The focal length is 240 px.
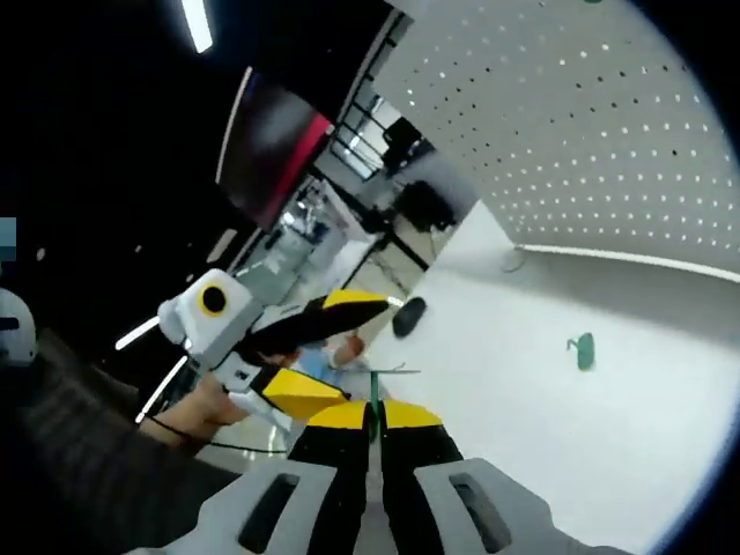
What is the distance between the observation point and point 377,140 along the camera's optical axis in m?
4.754

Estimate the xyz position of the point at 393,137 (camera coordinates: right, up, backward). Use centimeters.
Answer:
(22.8, 177.1, -251.5)

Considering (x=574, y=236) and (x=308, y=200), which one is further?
(x=308, y=200)

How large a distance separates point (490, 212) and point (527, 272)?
0.118 meters

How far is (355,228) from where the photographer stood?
840mm

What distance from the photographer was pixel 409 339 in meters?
0.496

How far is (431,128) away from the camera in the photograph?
288mm

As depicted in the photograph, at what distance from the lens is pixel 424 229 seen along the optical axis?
9.028ft

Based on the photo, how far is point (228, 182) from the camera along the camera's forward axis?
792 mm

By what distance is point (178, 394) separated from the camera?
3965mm

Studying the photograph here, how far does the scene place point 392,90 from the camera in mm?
259

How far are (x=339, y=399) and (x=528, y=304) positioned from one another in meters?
0.315

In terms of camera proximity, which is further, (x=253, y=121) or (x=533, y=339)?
(x=253, y=121)

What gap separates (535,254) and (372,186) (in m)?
5.131

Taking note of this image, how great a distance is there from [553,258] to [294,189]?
739 mm

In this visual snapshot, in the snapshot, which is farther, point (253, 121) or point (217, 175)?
point (217, 175)

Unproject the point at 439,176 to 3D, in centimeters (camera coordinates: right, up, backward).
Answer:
(67.7, 114.0, -229.4)
